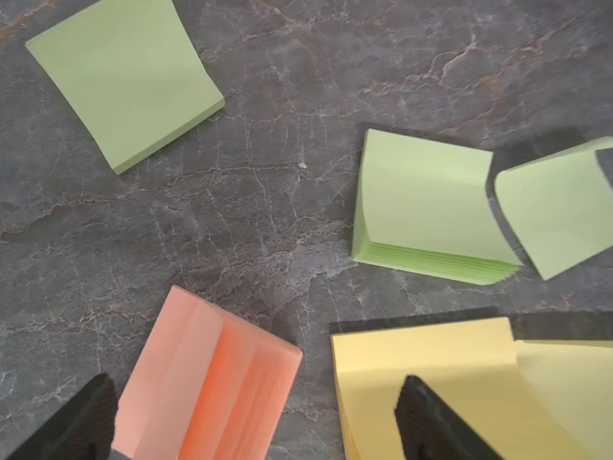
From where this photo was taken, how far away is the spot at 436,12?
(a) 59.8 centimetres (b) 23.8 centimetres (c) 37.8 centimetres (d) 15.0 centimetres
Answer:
(b)
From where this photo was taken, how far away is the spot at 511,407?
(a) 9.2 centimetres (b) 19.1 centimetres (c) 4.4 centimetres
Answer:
(b)
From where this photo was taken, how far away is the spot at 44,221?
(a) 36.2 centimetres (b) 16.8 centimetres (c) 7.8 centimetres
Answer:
(b)
